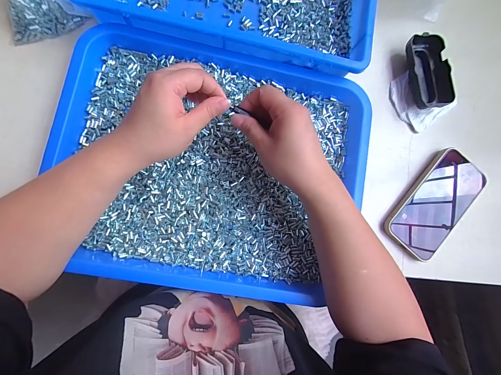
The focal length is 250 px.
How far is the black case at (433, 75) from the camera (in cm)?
36.6
